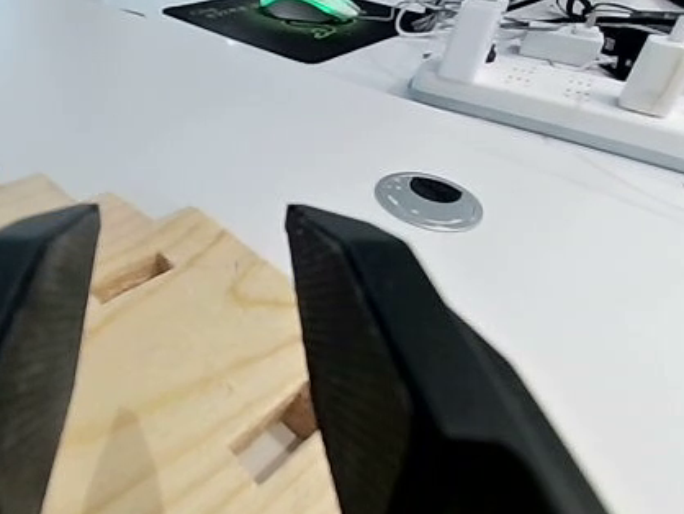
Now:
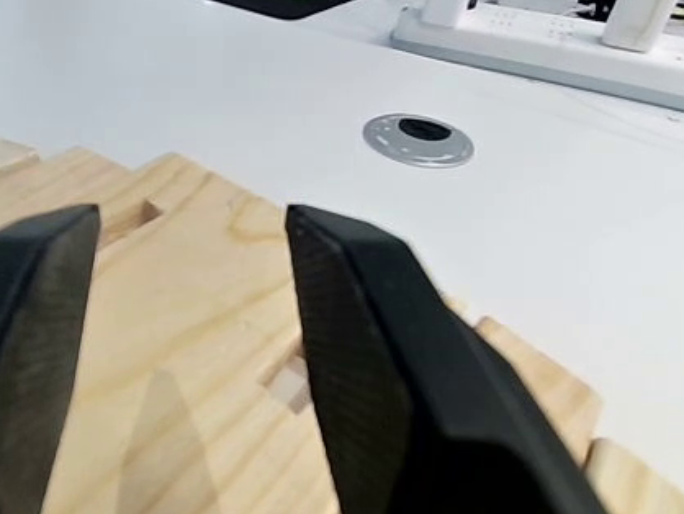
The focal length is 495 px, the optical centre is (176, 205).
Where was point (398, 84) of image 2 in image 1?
[412, 138]
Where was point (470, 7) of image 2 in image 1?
[488, 61]
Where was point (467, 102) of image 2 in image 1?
[479, 160]
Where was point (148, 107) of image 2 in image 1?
[169, 154]
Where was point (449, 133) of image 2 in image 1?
[459, 195]
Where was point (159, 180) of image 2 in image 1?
[175, 234]
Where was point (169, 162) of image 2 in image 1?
[187, 217]
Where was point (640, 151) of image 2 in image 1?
[649, 220]
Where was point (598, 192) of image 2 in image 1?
[602, 263]
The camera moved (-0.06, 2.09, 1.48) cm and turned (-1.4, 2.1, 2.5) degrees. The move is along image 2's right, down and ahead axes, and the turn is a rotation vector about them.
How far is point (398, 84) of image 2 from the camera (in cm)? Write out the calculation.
In image 1: (412, 138)
Lens distortion: small
With the camera's turn undone = (412, 138) rotated by (1.4, -2.1, -2.5) degrees = (388, 117)
Disparity in y = 117 - 84 = 33 px
Pixels from centre = 117 - 205 = -88 px
Depth = (focal length × move down - pixels from centre × move ahead) / disparity = (495 × 2.09 - (-88) × 1.48) / 33 = (1034.55 - (-130.24)) / 33 = 1164.79 / 33 = 35.3 cm
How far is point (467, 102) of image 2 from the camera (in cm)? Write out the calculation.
In image 1: (479, 160)
Lens distortion: small
With the camera's turn undone = (479, 160) rotated by (1.4, -2.1, -2.5) degrees = (453, 136)
Disparity in y = 136 - 102 = 34 px
Pixels from centre = 136 - 205 = -69 px
Depth = (focal length × move down - pixels from centre × move ahead) / disparity = (495 × 2.09 - (-69) × 1.48) / 34 = (1034.55 - (-102.12)) / 34 = 1136.67 / 34 = 33.4 cm
